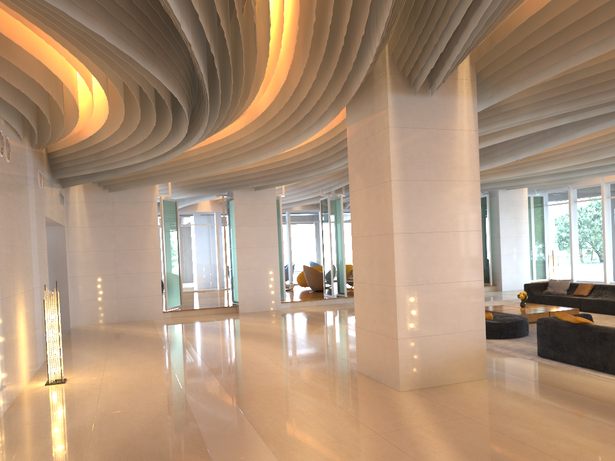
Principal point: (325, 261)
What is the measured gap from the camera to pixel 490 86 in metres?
6.77

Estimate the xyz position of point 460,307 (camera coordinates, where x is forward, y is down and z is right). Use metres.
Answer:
(6.59, 0.57, 1.67)

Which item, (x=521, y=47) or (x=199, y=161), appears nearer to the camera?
(x=521, y=47)

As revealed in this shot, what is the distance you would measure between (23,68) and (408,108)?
4.35 m

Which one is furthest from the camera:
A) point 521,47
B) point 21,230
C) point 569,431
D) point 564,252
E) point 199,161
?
point 564,252

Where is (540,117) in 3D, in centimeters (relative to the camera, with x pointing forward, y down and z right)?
(784, -212, 316)

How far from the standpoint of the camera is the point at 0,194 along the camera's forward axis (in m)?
6.53

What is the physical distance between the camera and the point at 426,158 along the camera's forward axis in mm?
6408

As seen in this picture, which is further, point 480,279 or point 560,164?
point 560,164

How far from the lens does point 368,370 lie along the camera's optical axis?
7.11m

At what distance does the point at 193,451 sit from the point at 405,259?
10.4 ft

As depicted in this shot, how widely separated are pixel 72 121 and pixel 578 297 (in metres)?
11.3

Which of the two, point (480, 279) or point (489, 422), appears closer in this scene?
point (489, 422)

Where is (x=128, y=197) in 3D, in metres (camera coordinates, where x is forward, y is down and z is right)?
(14.48, -1.73, -5.38)

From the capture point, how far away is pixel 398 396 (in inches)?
241

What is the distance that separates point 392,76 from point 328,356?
4.42 meters

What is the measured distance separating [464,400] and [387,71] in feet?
12.6

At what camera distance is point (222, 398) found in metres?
6.37

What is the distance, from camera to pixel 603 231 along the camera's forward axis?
57.0 ft

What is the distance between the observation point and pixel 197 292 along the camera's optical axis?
854 inches

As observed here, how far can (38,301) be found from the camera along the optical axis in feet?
29.3

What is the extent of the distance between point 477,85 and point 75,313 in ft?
38.5

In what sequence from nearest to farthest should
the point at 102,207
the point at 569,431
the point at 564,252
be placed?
the point at 569,431, the point at 102,207, the point at 564,252
